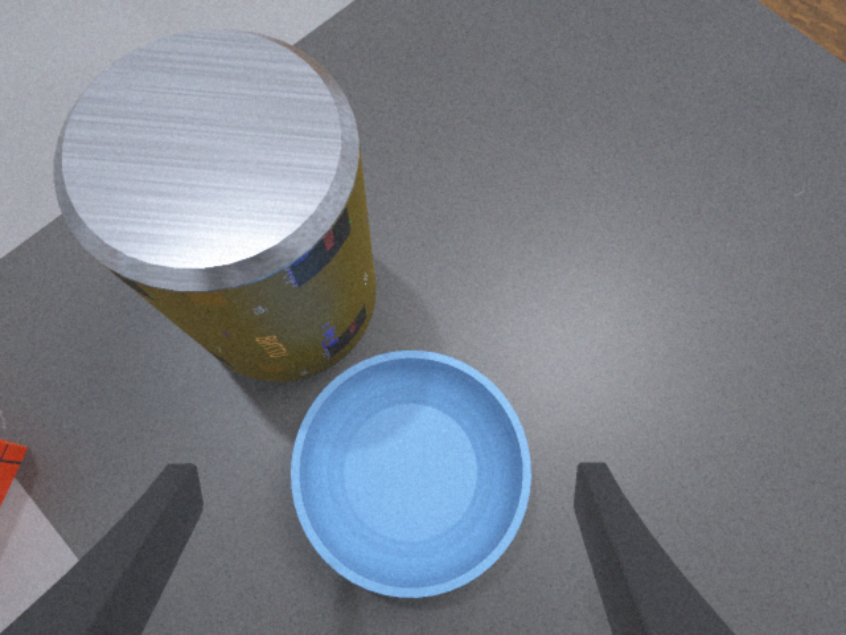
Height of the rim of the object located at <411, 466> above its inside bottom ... 19 millimetres
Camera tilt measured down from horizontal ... 72 deg
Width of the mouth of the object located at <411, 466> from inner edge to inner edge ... 77 millimetres
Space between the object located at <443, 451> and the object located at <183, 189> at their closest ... 9 millimetres
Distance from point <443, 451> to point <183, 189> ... 135 millimetres
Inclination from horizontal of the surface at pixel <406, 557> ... 38 deg
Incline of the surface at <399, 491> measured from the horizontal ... 0 deg
